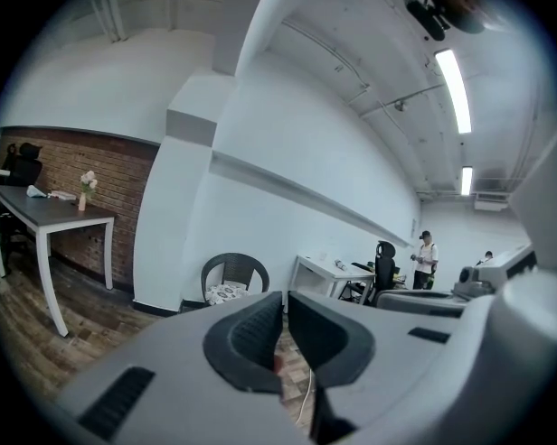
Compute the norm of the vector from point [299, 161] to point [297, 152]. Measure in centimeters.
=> approx. 8.7 centimeters
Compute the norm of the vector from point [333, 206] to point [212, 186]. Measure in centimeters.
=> approx. 143.0 centimeters
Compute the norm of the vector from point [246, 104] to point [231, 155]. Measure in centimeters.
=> approx. 56.3 centimeters
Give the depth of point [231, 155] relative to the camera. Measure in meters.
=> approx. 1.044 meters
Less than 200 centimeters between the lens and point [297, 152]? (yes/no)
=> yes
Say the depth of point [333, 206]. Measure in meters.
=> approx. 1.707 meters
